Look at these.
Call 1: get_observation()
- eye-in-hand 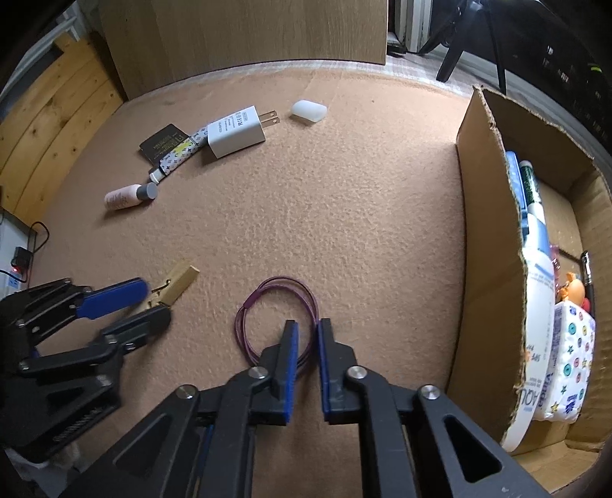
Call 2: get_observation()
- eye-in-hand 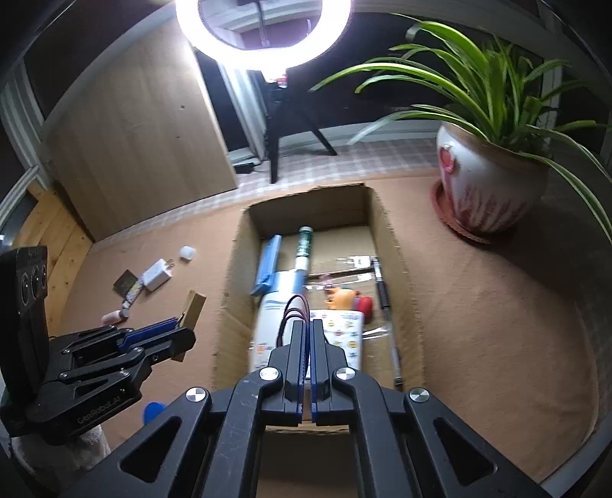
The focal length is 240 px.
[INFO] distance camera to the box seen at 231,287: 238 mm
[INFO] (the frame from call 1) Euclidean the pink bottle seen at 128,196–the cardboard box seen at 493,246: 275 mm
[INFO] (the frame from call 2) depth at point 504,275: 226 mm
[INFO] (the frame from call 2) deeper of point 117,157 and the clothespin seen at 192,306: point 117,157
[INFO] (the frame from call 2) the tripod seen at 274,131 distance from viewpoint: 377 mm
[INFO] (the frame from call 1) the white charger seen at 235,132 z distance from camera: 164 mm
